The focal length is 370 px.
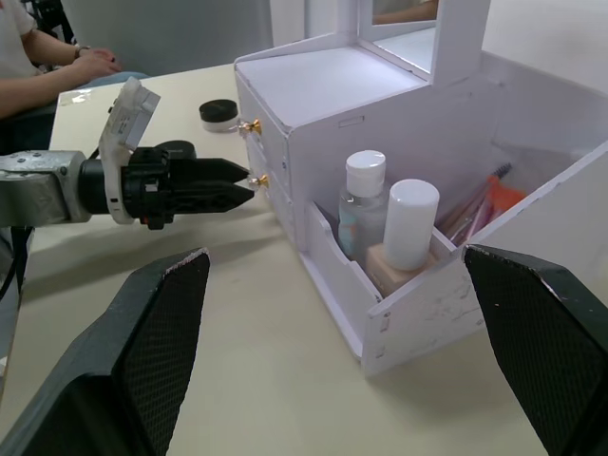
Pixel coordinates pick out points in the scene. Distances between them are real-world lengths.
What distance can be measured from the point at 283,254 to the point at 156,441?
255 mm

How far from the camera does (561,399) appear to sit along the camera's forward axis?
66mm

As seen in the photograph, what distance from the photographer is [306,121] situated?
0.800 ft

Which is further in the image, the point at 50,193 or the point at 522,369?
the point at 50,193

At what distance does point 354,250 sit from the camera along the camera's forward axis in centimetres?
23.7

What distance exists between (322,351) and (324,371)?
0.014m

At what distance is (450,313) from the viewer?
0.227 meters

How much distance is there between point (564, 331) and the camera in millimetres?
64

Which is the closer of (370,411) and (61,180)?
(370,411)

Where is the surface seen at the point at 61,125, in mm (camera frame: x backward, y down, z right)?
(-549, -143, -363)

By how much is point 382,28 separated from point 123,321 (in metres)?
0.402

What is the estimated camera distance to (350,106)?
0.818ft

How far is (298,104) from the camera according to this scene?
0.269m

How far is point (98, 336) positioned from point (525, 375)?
82 mm

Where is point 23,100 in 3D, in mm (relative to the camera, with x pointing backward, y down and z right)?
(-880, -289, -672)

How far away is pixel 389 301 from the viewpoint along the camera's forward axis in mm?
195

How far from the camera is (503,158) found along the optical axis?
307 mm

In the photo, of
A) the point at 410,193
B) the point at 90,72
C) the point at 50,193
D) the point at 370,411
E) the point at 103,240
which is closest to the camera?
the point at 410,193

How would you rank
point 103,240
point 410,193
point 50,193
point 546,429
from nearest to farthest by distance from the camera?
1. point 546,429
2. point 410,193
3. point 50,193
4. point 103,240

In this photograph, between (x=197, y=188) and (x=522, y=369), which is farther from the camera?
(x=197, y=188)

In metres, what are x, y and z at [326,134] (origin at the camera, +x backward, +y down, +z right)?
(-0.249, -0.058, 0.013)

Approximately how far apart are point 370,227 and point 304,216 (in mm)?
69

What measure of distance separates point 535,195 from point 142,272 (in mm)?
189
